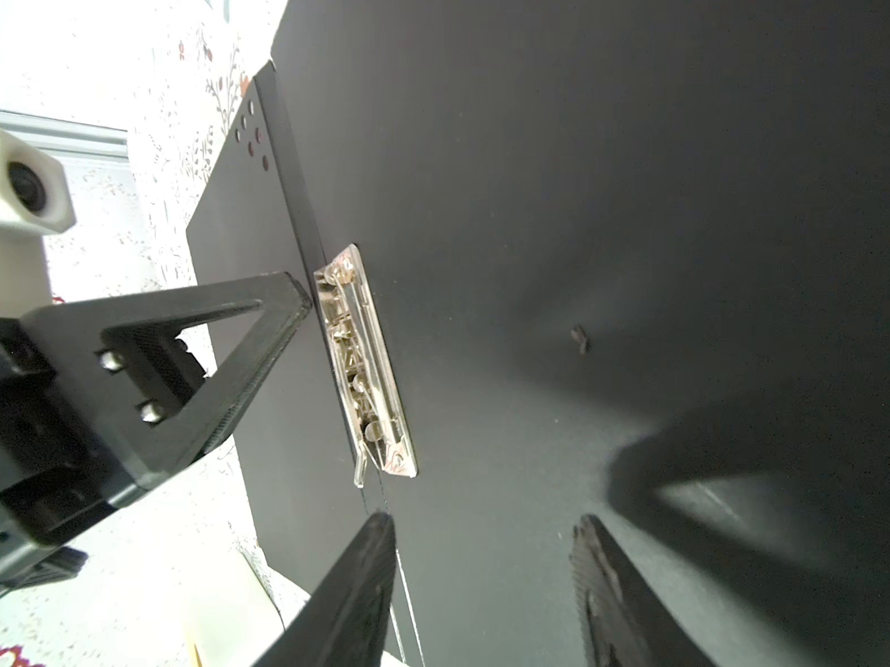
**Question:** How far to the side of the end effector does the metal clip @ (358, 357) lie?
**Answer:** Left: 6 centimeters

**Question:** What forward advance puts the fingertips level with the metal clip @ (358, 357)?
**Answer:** About 9 centimeters

